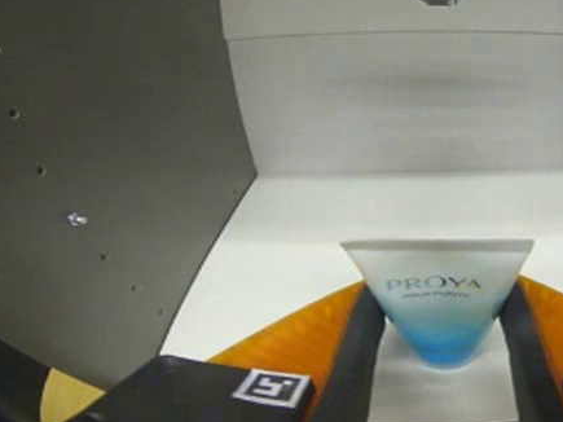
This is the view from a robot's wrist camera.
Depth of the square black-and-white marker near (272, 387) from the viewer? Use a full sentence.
The camera's distance to the square black-and-white marker near (272, 387) comes out to 8.4 centimeters.

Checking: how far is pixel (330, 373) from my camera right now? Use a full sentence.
The range from the camera to pixel (330, 373) is 9.6 centimeters.

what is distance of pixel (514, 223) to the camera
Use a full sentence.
Judging by eye, pixel (514, 223) is 28.7 centimeters from the camera.

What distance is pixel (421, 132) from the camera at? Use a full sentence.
Looking through the camera, pixel (421, 132) is about 34.2 centimeters away.

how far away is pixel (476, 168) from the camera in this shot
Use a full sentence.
Pixel (476, 168) lies at roughly 35.4 centimeters from the camera.

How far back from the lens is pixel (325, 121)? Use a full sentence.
Pixel (325, 121) appears at a camera distance of 35.7 centimeters.

